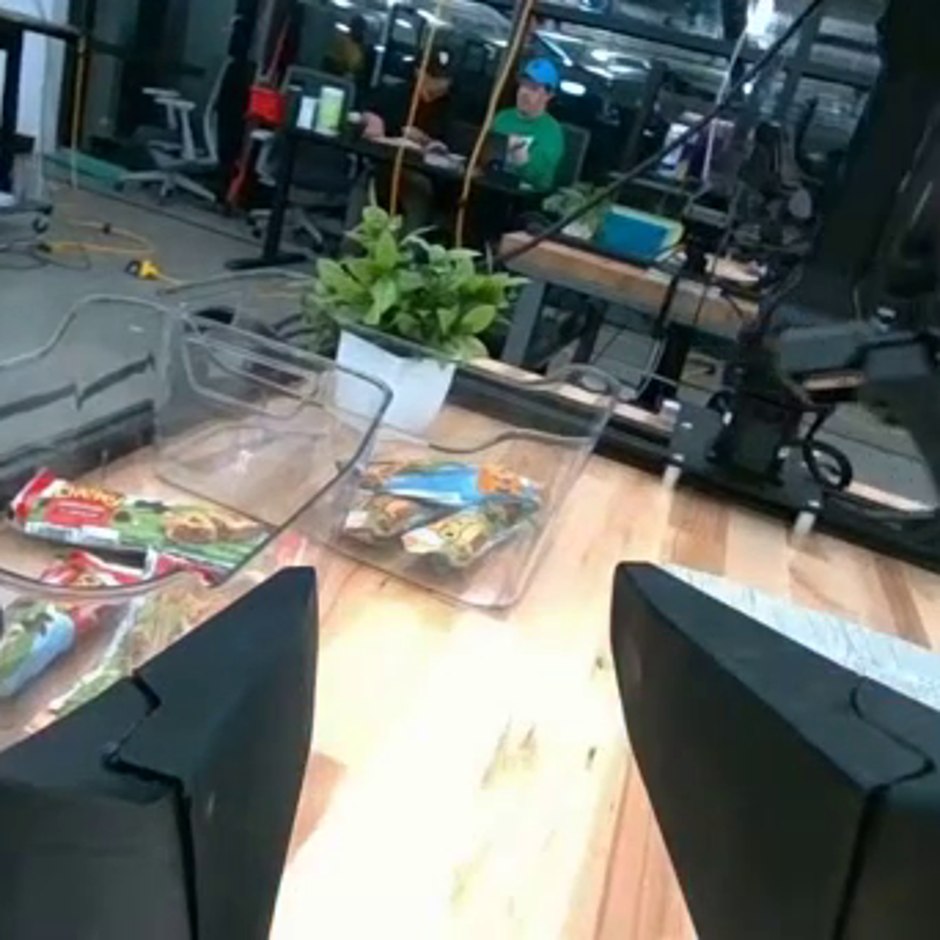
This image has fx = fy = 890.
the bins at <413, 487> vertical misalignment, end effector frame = down: 15cm
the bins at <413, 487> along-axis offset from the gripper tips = 40cm
